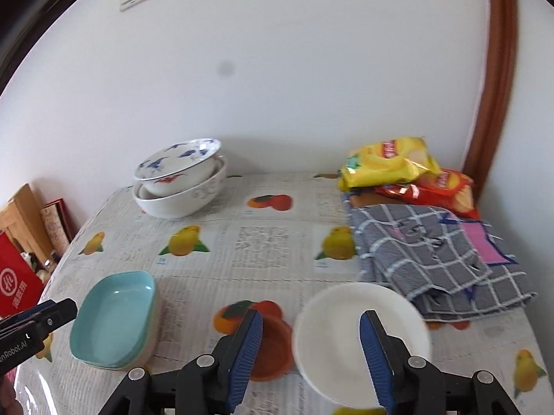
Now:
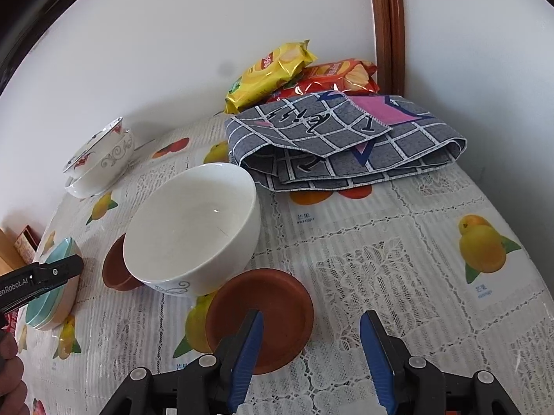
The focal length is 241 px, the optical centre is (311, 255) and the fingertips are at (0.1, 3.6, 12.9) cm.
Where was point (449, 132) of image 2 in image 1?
[527, 283]
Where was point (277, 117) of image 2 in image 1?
[405, 229]
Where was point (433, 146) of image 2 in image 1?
[517, 297]
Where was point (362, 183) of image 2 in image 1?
[466, 318]
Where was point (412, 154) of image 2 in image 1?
[502, 301]
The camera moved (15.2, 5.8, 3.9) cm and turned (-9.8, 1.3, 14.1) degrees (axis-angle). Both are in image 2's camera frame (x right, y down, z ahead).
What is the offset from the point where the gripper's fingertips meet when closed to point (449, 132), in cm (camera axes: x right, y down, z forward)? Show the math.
Match in image 1: (527, 283)
Lens distortion: too large to triangulate
Depth ≈ 20.2 cm
Right of the camera ≈ 14.7 cm
Down from the camera ≈ -13.1 cm
From the fingertips = (right, down, depth) − fingertips = (14.7, -13.1, 20.2) − (0.1, 3.6, 12.9) = (14.6, -16.7, 7.3) cm
Between the fingers? no
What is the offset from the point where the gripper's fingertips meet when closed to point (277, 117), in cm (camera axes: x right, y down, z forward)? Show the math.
Match in image 1: (405, 229)
Lens distortion: too large to triangulate
Depth ≈ 27.5 cm
Right of the camera ≈ -4.4 cm
Down from the camera ≈ -17.9 cm
From the fingertips = (right, down, depth) − fingertips = (-4.4, -17.9, 27.5) − (0.1, 3.6, 12.9) = (-4.5, -21.5, 14.6) cm
Between the fingers? no
